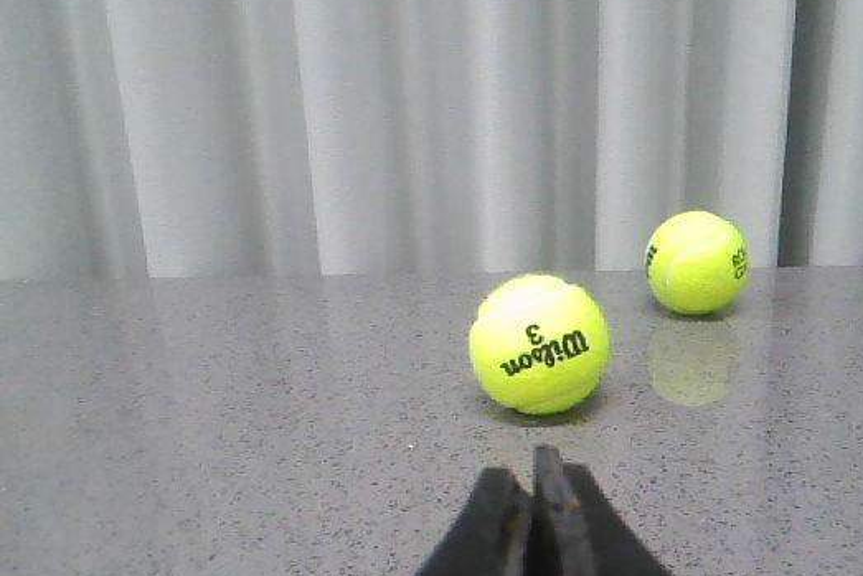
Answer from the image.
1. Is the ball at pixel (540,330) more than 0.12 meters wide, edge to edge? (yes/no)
No
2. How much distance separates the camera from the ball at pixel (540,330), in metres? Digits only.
0.360
